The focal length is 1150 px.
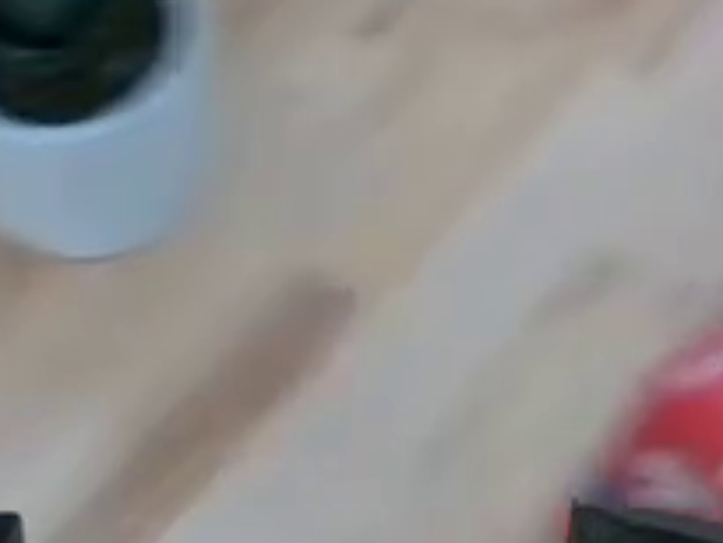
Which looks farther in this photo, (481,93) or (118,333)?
(481,93)

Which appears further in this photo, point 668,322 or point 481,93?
point 481,93

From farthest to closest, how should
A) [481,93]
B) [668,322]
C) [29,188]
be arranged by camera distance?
[481,93], [668,322], [29,188]

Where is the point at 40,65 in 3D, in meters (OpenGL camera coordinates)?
(-0.105, 0.067, -0.368)

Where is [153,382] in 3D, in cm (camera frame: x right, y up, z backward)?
(-7.4, -3.9, -39.6)

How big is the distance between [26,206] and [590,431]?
0.686 feet

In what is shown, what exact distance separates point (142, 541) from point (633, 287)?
0.198 meters

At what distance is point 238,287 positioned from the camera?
1.370 feet

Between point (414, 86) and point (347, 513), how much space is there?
18.0 centimetres

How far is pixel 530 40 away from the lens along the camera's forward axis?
0.485 metres

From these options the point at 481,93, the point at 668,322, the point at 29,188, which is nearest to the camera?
the point at 29,188

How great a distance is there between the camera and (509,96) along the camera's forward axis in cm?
47.1

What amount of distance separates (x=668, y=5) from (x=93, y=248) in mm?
257

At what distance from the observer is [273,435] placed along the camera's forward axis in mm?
390

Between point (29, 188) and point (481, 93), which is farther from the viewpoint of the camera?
point (481, 93)

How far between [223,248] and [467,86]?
0.398ft

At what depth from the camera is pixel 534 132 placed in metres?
0.463

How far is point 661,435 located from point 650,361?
13.3cm

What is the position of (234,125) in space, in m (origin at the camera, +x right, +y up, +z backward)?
(-0.051, 0.057, -0.453)

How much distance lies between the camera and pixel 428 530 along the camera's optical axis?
378mm

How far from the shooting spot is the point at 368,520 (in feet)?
1.239

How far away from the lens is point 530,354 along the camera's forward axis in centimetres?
41.4

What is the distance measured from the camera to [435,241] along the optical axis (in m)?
0.434
